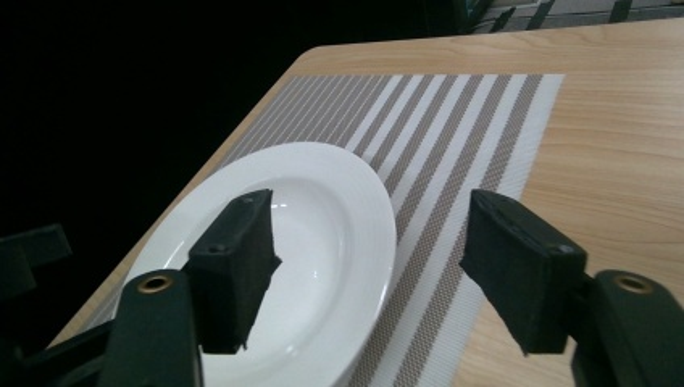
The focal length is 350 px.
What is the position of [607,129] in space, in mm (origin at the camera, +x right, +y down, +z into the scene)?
(168, -40, 220)

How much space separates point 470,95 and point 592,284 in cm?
25.0

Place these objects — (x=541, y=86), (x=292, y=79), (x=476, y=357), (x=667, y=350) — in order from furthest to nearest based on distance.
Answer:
(x=292, y=79) > (x=541, y=86) > (x=476, y=357) > (x=667, y=350)

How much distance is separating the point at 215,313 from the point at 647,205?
0.219 metres

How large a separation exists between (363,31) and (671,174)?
1231 millimetres

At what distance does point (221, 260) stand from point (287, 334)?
0.526 feet

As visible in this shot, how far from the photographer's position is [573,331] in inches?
2.66

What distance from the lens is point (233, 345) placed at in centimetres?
7.4

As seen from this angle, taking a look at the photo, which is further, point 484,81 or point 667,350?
point 484,81

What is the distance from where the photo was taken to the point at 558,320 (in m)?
0.071

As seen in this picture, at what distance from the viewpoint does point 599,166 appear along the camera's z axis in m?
0.207

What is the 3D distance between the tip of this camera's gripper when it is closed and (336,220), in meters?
0.125

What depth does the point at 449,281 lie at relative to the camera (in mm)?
201

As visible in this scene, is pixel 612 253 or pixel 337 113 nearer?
pixel 612 253

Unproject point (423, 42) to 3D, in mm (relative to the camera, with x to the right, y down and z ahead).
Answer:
(86, -159, 368)

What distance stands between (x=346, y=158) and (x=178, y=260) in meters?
0.152

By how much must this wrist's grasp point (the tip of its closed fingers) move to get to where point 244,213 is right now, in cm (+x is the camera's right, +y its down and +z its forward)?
(-3.3, -0.2, -2.6)

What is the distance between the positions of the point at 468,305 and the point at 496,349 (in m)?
0.025

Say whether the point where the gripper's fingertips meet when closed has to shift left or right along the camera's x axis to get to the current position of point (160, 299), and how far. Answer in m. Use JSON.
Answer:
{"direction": "left", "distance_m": 0.041}

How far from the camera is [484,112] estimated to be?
0.890 feet

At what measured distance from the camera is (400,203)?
0.819 ft

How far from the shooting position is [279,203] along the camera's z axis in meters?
0.276

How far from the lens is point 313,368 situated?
0.550 ft

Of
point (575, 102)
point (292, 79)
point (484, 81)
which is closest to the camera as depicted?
point (575, 102)

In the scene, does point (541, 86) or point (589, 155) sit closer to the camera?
point (589, 155)

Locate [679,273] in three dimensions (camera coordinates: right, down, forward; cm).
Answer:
(15.6, 3.7, 16.0)

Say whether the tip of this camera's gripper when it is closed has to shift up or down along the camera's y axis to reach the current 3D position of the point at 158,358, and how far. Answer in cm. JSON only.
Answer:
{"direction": "down", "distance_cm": 1.7}
